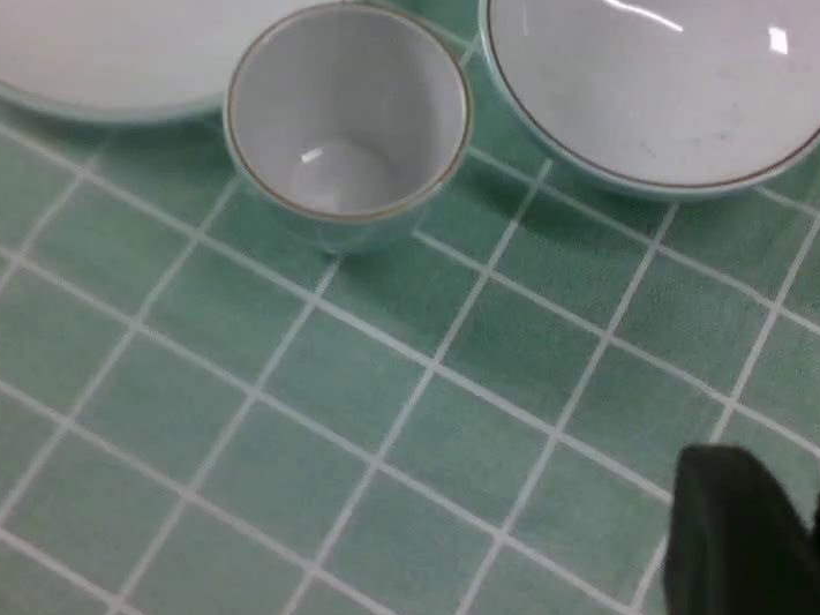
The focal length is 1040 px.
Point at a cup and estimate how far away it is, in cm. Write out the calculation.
Location: (350, 92)
Endpoints: (275, 216), (415, 22)
Apparent size = √((415 - 275)² + (216 - 22)²) = 239 px
Actual size ≈ 7.5 cm
Distance from the camera = focal length · actual size / apparent size = 1040 · 7.5 / 239 = 32.6 cm
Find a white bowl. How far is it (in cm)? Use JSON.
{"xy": [668, 40], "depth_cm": 40.9}
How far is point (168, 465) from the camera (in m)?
0.348
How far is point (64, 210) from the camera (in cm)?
37.4
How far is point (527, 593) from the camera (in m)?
0.343
